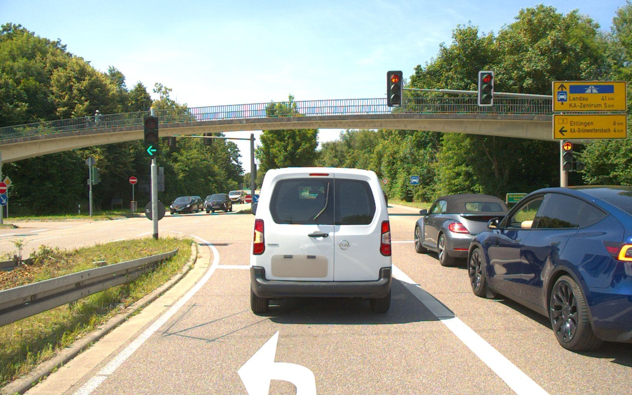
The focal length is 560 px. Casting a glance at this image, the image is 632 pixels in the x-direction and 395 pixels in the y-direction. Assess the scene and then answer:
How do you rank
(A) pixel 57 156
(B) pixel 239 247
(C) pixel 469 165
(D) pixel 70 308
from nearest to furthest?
(D) pixel 70 308 < (B) pixel 239 247 < (C) pixel 469 165 < (A) pixel 57 156

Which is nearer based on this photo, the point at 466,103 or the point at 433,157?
the point at 466,103

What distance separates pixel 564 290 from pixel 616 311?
82cm

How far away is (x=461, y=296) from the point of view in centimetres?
827

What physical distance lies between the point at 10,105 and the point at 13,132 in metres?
3.31

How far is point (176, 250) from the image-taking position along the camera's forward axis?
13897 millimetres

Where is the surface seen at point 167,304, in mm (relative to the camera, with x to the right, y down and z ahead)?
(-2039, 1390, 7657)

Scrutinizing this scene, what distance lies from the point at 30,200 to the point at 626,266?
52.3m

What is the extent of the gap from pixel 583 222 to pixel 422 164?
173ft

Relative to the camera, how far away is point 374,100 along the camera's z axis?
35.9 metres

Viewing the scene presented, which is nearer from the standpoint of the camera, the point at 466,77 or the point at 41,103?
the point at 466,77

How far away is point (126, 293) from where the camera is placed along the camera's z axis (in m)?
7.96

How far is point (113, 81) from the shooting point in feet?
207

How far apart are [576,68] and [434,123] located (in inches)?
420

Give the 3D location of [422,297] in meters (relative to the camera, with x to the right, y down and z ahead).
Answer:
(1.58, 1.41, 8.21)

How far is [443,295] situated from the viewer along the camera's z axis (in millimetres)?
8397

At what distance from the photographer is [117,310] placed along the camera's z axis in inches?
276

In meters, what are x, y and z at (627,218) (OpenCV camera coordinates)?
(2.93, 0.19, 5.17)

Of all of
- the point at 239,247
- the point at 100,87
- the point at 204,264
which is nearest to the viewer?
the point at 204,264

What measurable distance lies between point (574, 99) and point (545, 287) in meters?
18.9

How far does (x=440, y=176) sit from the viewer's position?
4795 cm

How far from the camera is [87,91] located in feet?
195

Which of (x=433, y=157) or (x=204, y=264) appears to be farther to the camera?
(x=433, y=157)
